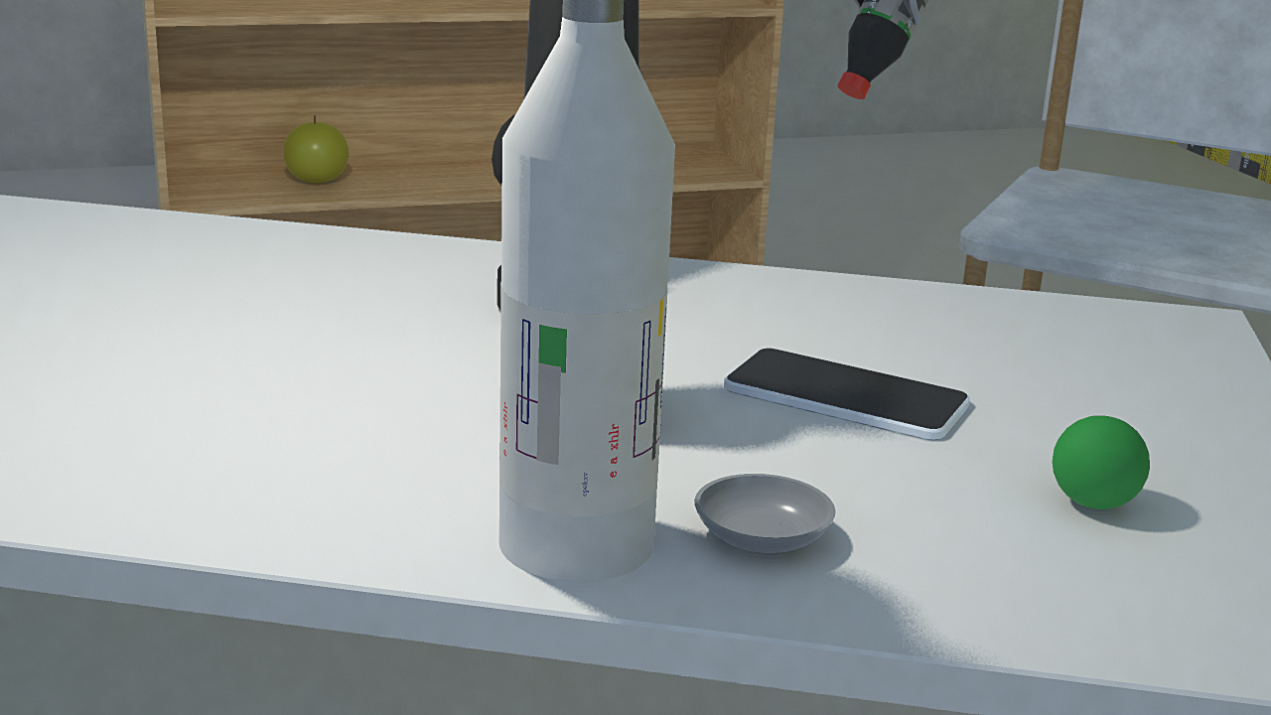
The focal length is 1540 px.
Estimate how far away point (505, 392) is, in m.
0.818
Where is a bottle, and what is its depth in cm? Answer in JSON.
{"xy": [583, 307], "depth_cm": 77.3}
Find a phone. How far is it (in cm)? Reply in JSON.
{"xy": [849, 393], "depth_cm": 106.4}
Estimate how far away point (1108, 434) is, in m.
0.911
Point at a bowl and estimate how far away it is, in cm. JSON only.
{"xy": [764, 511], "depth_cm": 90.7}
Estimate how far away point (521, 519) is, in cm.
83.1
